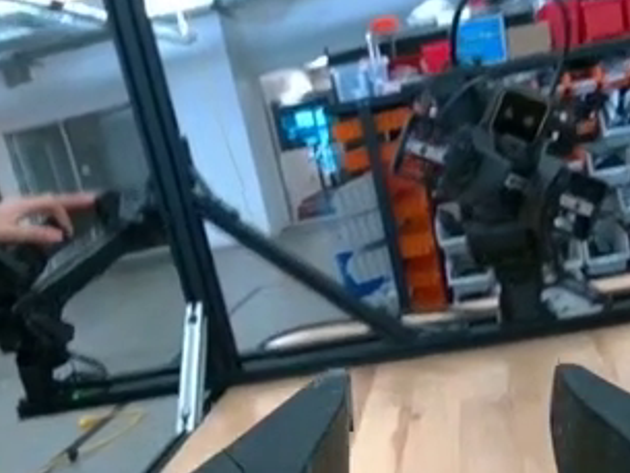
[request] Nearer to camera: pixel (443, 170), or pixel (3, 52)?
[reply] pixel (443, 170)
[request] Nearer to camera: pixel (335, 25), or pixel (205, 471)?
[reply] pixel (205, 471)
[request] Nearer to camera: pixel (261, 7), or pixel (600, 11)?
[reply] pixel (600, 11)
